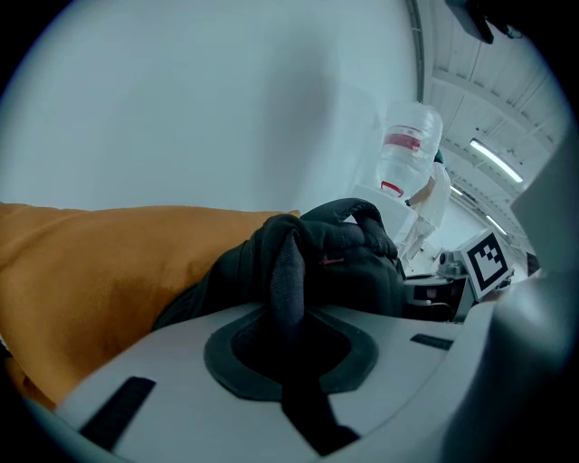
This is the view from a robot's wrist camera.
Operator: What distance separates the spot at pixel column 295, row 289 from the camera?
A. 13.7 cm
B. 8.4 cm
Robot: B.
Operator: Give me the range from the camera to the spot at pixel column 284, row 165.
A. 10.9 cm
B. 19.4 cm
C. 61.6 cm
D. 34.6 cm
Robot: D.
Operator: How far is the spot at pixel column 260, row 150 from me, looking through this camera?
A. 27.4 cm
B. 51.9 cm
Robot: A.
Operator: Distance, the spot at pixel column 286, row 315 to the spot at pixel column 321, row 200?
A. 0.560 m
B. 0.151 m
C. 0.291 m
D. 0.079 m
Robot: A.
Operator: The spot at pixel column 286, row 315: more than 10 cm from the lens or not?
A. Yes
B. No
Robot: B.
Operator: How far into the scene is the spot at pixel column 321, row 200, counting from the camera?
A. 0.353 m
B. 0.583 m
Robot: B.
